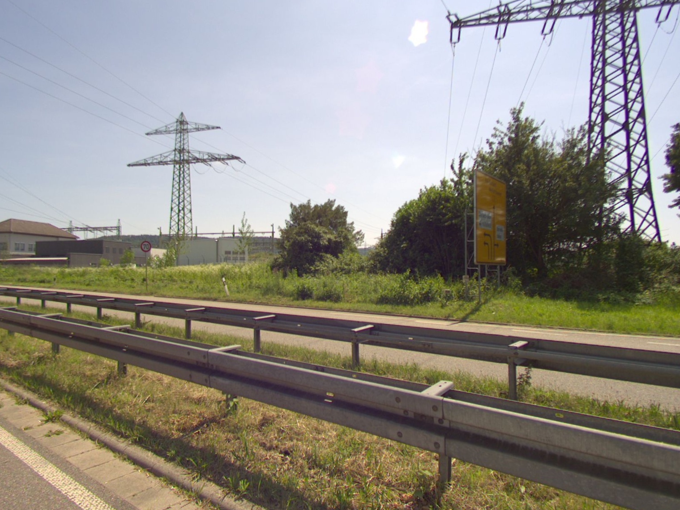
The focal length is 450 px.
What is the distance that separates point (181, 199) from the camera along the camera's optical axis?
6514cm

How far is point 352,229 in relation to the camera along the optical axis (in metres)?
35.8

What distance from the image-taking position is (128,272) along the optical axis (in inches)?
1550

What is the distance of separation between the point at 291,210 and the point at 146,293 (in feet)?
44.3

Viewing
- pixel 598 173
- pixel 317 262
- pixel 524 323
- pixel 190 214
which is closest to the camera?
pixel 524 323

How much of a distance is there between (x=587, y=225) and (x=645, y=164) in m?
7.74

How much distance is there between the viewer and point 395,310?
56.1ft

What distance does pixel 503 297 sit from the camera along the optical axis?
18.2m

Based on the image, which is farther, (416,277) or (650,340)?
(416,277)

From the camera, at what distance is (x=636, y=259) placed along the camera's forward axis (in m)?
21.0

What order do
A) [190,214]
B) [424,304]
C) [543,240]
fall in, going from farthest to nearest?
1. [190,214]
2. [543,240]
3. [424,304]

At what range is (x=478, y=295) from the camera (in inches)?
752

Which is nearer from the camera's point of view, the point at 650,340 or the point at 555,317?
the point at 650,340

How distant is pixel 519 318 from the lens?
14.9 m

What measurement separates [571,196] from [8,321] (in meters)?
22.0

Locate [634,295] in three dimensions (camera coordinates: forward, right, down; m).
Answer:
(18.86, 11.61, 1.56)

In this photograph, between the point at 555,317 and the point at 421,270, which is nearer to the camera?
the point at 555,317

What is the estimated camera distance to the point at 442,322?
15.0 meters

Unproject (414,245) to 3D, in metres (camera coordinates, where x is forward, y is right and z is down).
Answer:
(27.68, 4.45, -0.58)

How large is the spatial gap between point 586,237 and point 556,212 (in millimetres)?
1716

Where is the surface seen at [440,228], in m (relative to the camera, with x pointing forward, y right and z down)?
(27.16, 5.88, -1.51)

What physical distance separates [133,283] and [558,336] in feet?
102

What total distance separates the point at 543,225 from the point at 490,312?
10.2m
